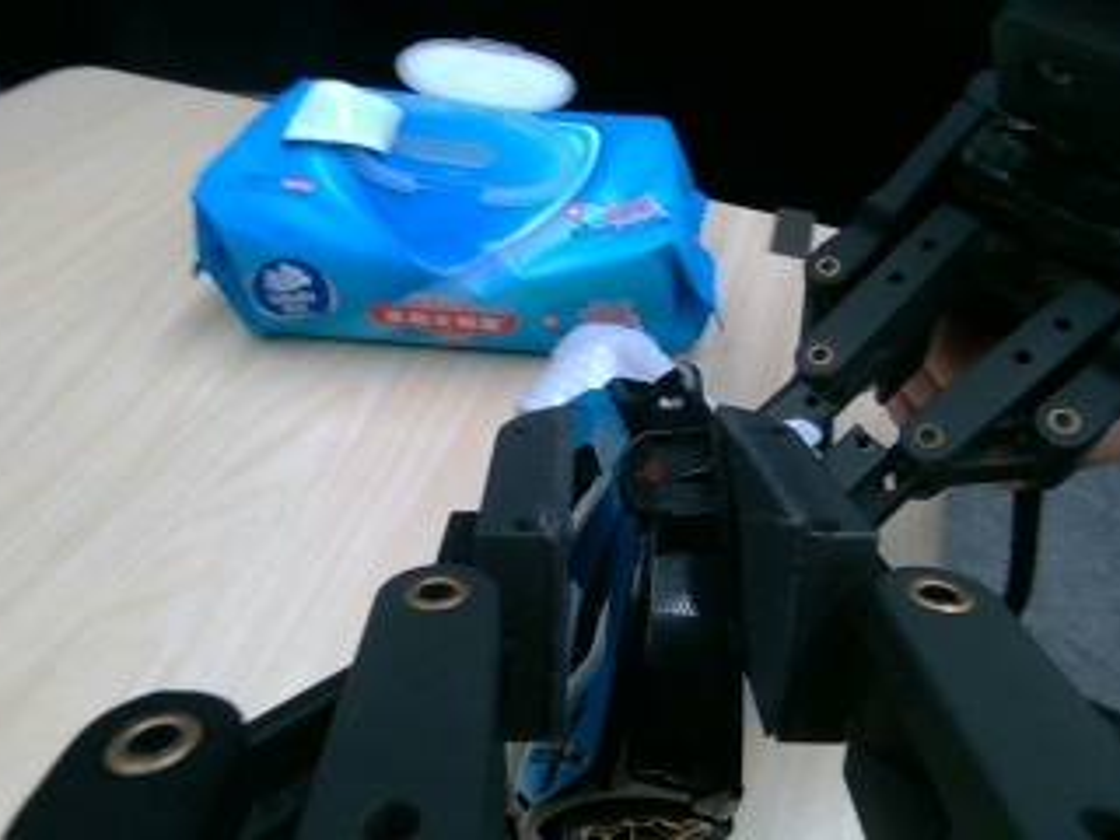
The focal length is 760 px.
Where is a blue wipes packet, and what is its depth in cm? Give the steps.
Pixel: (421, 218)
Edges: (193, 200), (696, 235)
Span in pixels = √((696 − 193)² + (235 − 200)²) = 504 px
True span ≈ 19.9 cm
Distance = focal length × true span / span in pixels = 760 × 19.9 / 504 = 30.0 cm
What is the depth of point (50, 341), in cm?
33.0
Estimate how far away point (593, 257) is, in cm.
30.0
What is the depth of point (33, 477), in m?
0.28
